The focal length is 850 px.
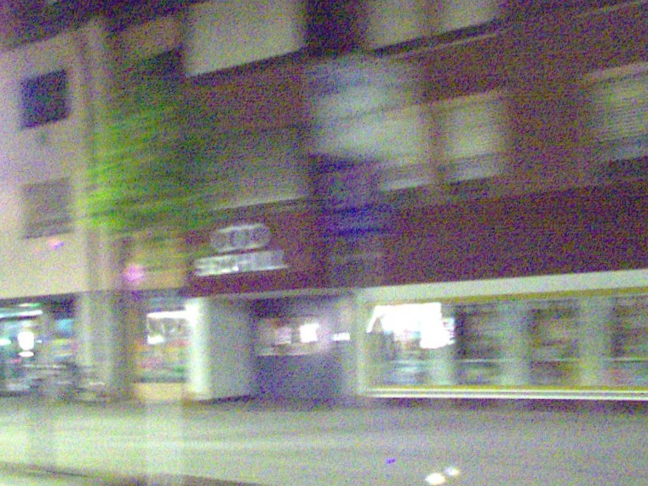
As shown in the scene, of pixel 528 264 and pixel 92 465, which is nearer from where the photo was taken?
pixel 92 465

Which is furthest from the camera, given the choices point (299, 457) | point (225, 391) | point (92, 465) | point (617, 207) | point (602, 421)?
point (225, 391)

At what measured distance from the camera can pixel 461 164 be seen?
1653 centimetres

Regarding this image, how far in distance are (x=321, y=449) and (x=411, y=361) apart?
5.45 meters

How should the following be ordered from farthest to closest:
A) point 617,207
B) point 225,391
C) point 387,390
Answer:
point 225,391 > point 387,390 > point 617,207

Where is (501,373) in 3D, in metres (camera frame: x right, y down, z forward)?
(3.38, 2.46, 16.77)

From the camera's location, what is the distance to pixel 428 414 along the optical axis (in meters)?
15.9

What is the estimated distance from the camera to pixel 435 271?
16344mm

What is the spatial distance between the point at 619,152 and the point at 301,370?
8.22m

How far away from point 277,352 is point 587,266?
25.2 ft

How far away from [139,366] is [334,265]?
665 centimetres

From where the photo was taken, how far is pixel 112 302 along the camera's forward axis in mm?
20387

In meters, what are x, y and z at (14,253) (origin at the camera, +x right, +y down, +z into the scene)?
(-8.15, 0.23, 21.73)

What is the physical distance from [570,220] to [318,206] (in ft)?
14.7

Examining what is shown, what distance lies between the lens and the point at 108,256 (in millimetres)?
20377

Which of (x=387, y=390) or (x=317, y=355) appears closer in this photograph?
(x=387, y=390)

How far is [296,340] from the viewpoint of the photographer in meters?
19.9

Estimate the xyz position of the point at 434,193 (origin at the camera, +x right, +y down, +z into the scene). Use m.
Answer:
(2.01, -0.87, 16.48)

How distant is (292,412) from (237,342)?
337 cm

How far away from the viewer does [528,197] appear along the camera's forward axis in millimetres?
15654

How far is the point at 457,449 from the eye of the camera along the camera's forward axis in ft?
38.1

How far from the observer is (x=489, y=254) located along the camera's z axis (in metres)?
15.9

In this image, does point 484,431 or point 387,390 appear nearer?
point 484,431
